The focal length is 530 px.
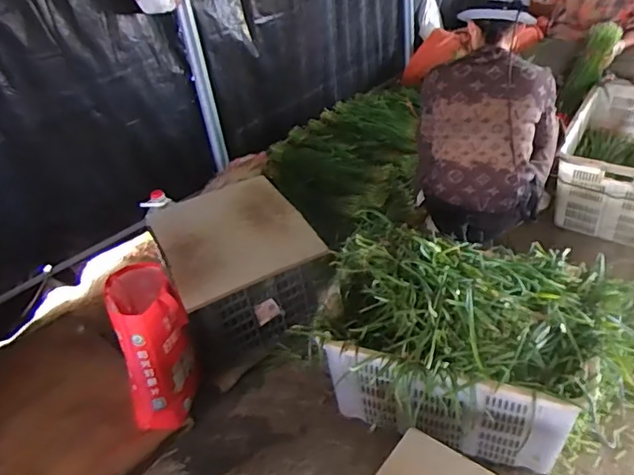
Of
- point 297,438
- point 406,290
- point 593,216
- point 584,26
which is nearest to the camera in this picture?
point 406,290

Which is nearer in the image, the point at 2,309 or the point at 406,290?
the point at 406,290

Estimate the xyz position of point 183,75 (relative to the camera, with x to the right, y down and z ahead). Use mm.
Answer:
(-495, -603, 2010)

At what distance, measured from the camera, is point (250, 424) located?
1.52 meters

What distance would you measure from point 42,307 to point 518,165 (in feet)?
5.66

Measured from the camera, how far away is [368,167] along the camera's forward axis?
2013mm

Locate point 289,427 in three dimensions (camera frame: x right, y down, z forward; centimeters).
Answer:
(-7.6, 53.5, 149.8)

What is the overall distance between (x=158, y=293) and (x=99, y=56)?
82.2 cm

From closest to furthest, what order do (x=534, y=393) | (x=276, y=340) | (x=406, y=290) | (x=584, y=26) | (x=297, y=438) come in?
(x=534, y=393) < (x=406, y=290) < (x=297, y=438) < (x=276, y=340) < (x=584, y=26)

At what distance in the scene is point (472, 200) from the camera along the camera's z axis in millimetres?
1558

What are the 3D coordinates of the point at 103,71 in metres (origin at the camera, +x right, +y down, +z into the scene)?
(-0.665, -0.519, 1.701)

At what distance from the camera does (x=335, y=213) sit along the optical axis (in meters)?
2.08

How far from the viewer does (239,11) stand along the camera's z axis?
2.04 meters

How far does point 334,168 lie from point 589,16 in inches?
49.50

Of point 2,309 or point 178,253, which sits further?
point 2,309

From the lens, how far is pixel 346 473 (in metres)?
1.38

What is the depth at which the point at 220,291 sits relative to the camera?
1.54 m

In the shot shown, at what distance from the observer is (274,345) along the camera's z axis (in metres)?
1.70

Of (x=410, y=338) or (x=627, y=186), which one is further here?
(x=627, y=186)

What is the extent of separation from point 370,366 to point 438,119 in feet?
2.48

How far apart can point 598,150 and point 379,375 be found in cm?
141.8

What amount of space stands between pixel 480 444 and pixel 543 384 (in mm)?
286

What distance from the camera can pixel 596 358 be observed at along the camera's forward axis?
1.14m
